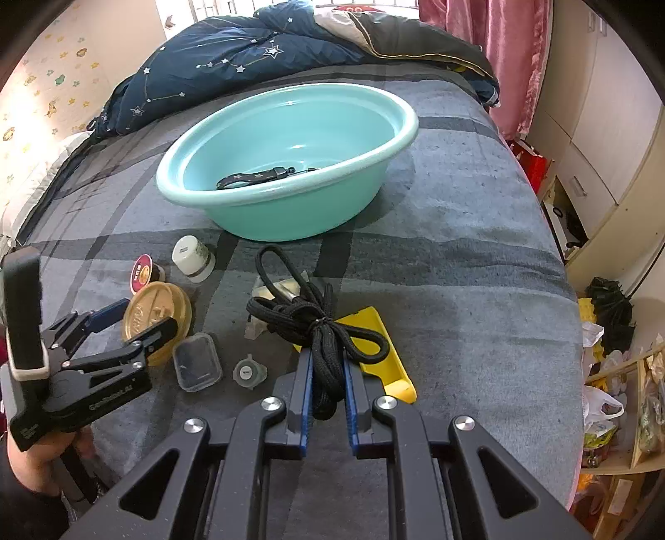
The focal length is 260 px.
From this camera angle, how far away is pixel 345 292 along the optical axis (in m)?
0.206

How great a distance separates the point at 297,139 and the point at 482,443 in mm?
384

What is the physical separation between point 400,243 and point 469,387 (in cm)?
13.7

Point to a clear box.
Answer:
(196, 361)

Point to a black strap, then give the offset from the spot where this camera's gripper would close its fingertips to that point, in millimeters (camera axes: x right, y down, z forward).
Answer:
[258,178], offset (-89, -174, 161)

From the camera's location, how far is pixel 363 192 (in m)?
0.204

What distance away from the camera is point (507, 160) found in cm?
27.2

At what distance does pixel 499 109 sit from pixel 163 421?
1255 mm

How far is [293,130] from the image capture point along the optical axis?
1.034 feet

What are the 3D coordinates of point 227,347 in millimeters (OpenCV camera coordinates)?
(-83, 48, 195)

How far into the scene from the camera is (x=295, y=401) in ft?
0.259

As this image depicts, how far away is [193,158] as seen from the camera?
9.72 inches

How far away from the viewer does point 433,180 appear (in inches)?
10.23

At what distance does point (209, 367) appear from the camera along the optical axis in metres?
0.185

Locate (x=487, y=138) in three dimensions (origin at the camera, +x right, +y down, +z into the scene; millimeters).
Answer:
(256, -242, 301)

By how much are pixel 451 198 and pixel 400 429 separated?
24.9 cm

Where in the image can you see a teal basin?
(290,199)

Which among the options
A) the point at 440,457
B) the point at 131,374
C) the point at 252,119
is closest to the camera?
the point at 440,457

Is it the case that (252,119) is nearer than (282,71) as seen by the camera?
Yes

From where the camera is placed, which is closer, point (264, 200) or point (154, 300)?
point (264, 200)

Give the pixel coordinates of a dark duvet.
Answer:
(249, 54)
